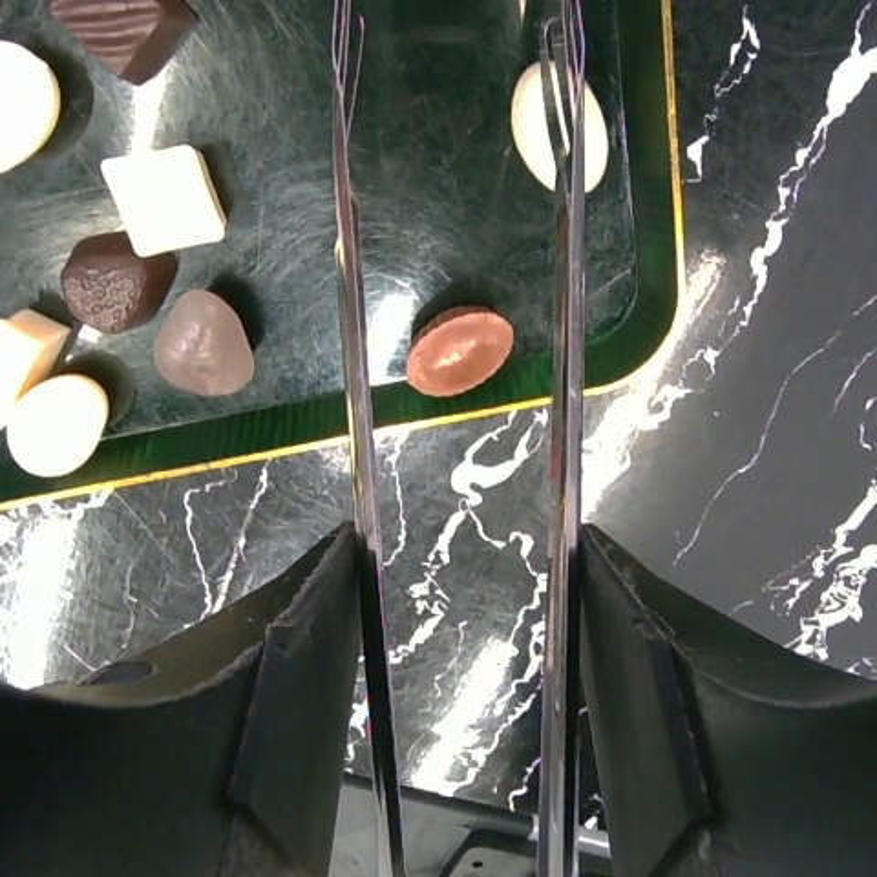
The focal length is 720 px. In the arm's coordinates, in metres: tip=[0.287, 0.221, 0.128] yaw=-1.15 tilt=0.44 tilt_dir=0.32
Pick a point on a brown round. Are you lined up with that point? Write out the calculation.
Brown round: at (461, 348)
Going straight down, the gripper lands at: (456, 382)
Error right in the picture: about 0.002 m
Error up in the picture: about 0.011 m
Picture right, in the arm's axes = (cos(yaw), sin(yaw)) = (cos(-1.15), sin(-1.15)) = (0.408, -0.913)
Picture up, in the arm's axes = (-sin(yaw), cos(yaw)) = (0.913, 0.408)
Move = error right * picture right + error up * picture up = 0.002 * (0.408, -0.913) + 0.011 * (0.913, 0.408) = (0.011, 0.003) m
Goal = tip + move = (0.287, 0.221) + (0.011, 0.003) = (0.298, 0.224) m
Distance to move = sqrt(0.011^2 + 0.003^2) = 0.011 m
Lined up (within 0.02 m)? 0.011 < 0.02, so yes
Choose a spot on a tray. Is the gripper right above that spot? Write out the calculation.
Tray: at (457, 220)
Going straight down, the gripper lands at: (456, 382)
Error right in the picture: about 0.002 m
Error up in the picture: about 0.049 m
Picture right, in the arm's axes = (cos(yaw), sin(yaw)) = (cos(-1.15), sin(-1.15)) = (0.408, -0.913)
Picture up, in the arm's axes = (-sin(yaw), cos(yaw)) = (0.913, 0.408)
Move = error right * picture right + error up * picture up = 0.002 * (0.408, -0.913) + 0.049 * (0.913, 0.408) = (0.046, 0.018) m
Goal = tip + move = (0.287, 0.221) + (0.046, 0.018) = (0.333, 0.239) m
Distance to move = sqrt(0.046^2 + 0.018^2) = 0.049 m
Lined up (within 0.02 m)? 0.049 >= 0.02, so no
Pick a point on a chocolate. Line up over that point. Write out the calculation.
Chocolate: at (116, 287)
Going straight down, the gripper lands at: (456, 382)
Error right in the picture: about -0.103 m
Error up in the picture: about 0.033 m
Picture right, in the arm's axes = (cos(yaw), sin(yaw)) = (cos(-1.15), sin(-1.15)) = (0.408, -0.913)
Picture up, in the arm's axes = (-sin(yaw), cos(yaw)) = (0.913, 0.408)
Move = error right * picture right + error up * picture up = -0.103 * (0.408, -0.913) + 0.033 * (0.913, 0.408) = (-0.012, 0.108) m
Goal = tip + move = (0.287, 0.221) + (-0.012, 0.108) = (0.275, 0.329) m
Distance to move = sqrt((-0.012)^2 + 0.108^2) = 0.109 m
Lined up before the move (within 0.02 m)? 0.109 >= 0.02, so no
